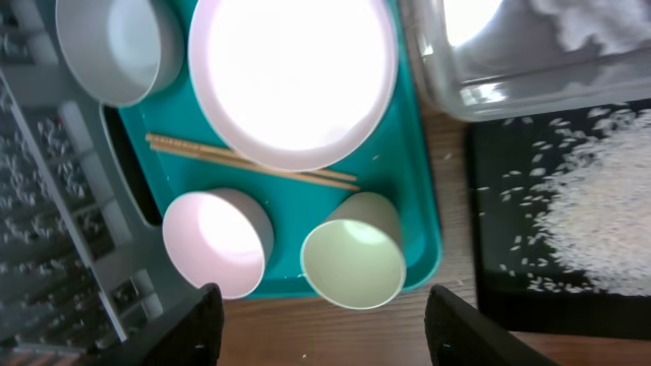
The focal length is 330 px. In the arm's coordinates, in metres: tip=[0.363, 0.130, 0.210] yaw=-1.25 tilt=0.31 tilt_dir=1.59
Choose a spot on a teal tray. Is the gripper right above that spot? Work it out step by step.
Teal tray: at (390, 166)
Going straight down, the gripper lands at: (395, 144)
Gap right in the picture: about -0.002 m
Gap up in the picture: about -0.019 m
Picture right, in the arm's axes = (cos(yaw), sin(yaw)) = (cos(-1.25), sin(-1.25)) = (0.315, -0.949)
Picture up, in the arm's axes = (-sin(yaw), cos(yaw)) = (0.949, 0.315)
Move = gap right * picture right + gap up * picture up = -0.002 * (0.315, -0.949) + (-0.019) * (0.949, 0.315) = (-0.019, -0.004) m
Goal = tip + move = (0.363, 0.130) + (-0.019, -0.004) = (0.344, 0.126) m
Distance to move = sqrt((-0.019)^2 + (-0.004)^2) = 0.019 m
Lined up (within 0.02 m)? 0.019 < 0.02, so yes
